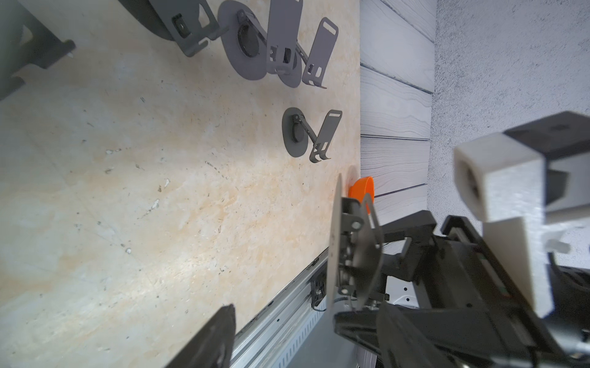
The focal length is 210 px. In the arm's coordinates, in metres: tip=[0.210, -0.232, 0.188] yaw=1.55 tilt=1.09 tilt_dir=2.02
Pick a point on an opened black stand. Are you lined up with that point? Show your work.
Opened black stand: pixel (329, 131)
Spot straight below the gripper: (135, 250)
Error right in the image: about 0.251 m
Error up in the image: about 0.139 m
Image right, in the arm's axes = (cos(yaw), sin(yaw)) = (cos(1.55), sin(1.55)) = (0.021, 1.000)
Image up, in the arm's axes = (-sin(yaw), cos(yaw)) = (-1.000, 0.021)
Move = error right * image right + error up * image up = 0.251 * (0.021, 1.000) + 0.139 * (-1.000, 0.021) = (-0.134, 0.254) m
New position = tip + move = (0.210, -0.232) + (-0.134, 0.254) = (0.076, 0.022) m
Distance to move = sqrt((-0.134)^2 + 0.254^2) = 0.287 m
Lined up (within 0.02 m)? 0.287 >= 0.02, so no
